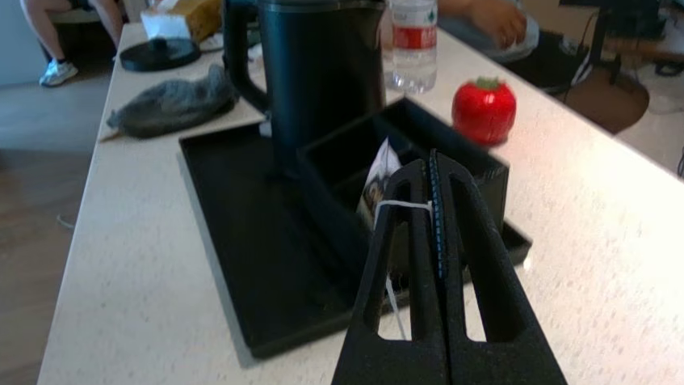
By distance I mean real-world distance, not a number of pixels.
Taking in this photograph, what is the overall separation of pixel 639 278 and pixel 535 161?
0.20 m

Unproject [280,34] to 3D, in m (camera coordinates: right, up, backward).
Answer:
(-0.056, 0.149, -0.502)

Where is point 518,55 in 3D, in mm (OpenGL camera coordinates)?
(470, 364, -1351)

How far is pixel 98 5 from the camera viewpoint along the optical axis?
351.3 cm

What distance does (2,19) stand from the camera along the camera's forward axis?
3468 millimetres

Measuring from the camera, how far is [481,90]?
0.60 meters

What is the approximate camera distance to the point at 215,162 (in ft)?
2.08

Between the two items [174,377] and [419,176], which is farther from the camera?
[174,377]

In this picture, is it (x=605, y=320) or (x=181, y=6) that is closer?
(x=605, y=320)

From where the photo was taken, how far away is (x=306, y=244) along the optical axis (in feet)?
1.57

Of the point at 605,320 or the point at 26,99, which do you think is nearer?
the point at 605,320

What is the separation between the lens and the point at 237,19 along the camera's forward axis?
0.59 meters

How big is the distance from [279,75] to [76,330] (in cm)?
28.5

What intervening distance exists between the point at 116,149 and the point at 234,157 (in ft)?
0.55

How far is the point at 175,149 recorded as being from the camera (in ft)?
2.24

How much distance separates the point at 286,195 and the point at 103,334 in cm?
21.3

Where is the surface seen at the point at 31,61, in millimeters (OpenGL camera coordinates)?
(-2032, 861, -3628)

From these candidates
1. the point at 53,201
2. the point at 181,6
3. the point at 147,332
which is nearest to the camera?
the point at 147,332

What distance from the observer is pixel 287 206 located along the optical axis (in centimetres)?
53.6

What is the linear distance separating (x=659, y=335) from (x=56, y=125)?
3315 mm

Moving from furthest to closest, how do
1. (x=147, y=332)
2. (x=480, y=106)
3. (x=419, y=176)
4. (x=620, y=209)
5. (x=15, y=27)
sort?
1. (x=15, y=27)
2. (x=480, y=106)
3. (x=620, y=209)
4. (x=147, y=332)
5. (x=419, y=176)

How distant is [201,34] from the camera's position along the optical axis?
40.76 inches

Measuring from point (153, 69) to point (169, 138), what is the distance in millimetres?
282
